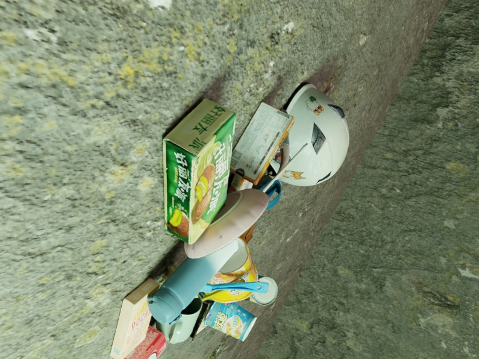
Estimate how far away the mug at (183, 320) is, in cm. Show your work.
Opposite edges: (157, 329), (201, 299)
Actual size across the line of sight ≈ 11.4 cm
Size in pixels = √((201 - 157)² + (329 - 299)²) = 53 px
Focal length ≈ 550 px
Distance from the camera = focal length · actual size / size in pixels = 550 · 11.4 / 53 = 118.3 cm
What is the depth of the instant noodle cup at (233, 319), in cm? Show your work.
Opposite edges: (209, 308), (252, 327)
Actual size across the line of sight ≈ 11.9 cm
Size in pixels = √((252 - 209)² + (327 - 308)²) = 47 px
Distance from the camera = focal length · actual size / size in pixels = 550 · 11.9 / 47 = 139.3 cm
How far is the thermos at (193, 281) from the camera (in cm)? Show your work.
Opposite edges: (235, 240), (158, 322)
Actual size across the line of sight ≈ 21.6 cm
Size in pixels = √((235 - 158)² + (322 - 240)²) = 112 px
Distance from the camera = focal length · actual size / size in pixels = 550 · 21.6 / 112 = 106.1 cm
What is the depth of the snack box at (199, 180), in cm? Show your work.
Opposite edges: (204, 98), (188, 243)
Actual size across the line of sight ≈ 24.1 cm
Size in pixels = √((204 - 188)² + (243 - 98)²) = 146 px
Distance from the camera = focal length · actual size / size in pixels = 550 · 24.1 / 146 = 90.8 cm
